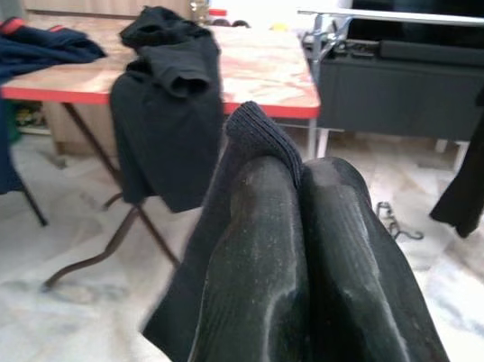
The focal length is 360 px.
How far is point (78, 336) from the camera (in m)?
0.94
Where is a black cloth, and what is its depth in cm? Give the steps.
Pixel: (165, 99)
Endpoints: (111, 109), (222, 109)
Size in pixels = 222 − 111 = 111 px
Physical size ≈ 16.5 cm
Depth = focal length × physical size ÷ size in pixels = 360 × 16.5 ÷ 111 = 53.5 cm
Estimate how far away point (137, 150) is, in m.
0.55
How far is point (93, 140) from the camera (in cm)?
86.2
